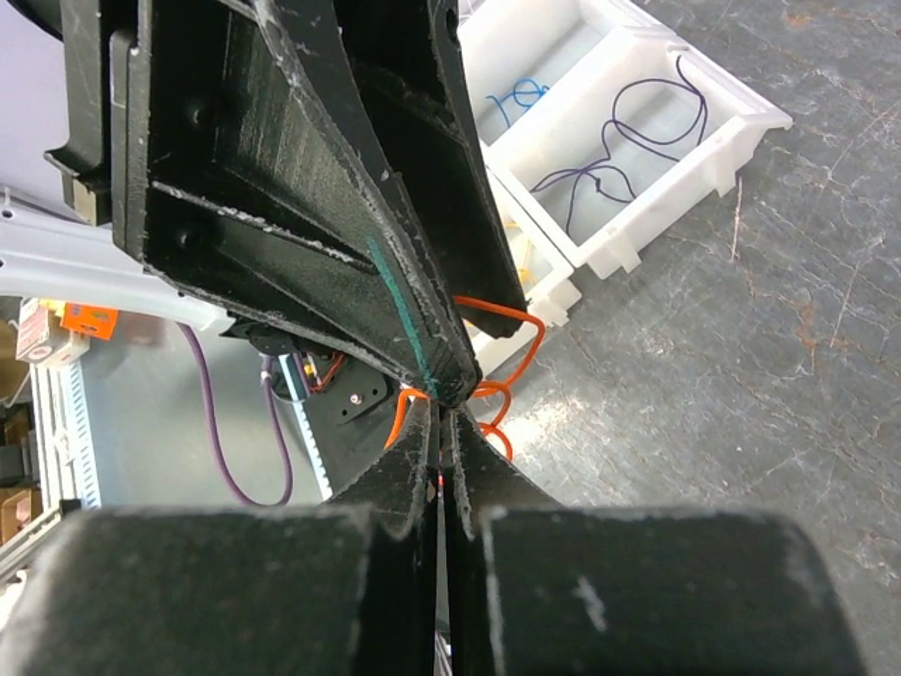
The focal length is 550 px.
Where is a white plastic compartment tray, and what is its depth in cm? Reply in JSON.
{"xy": [558, 137], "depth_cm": 44.1}
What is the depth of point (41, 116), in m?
0.584
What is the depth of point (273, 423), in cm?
58.6
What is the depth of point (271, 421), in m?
0.598
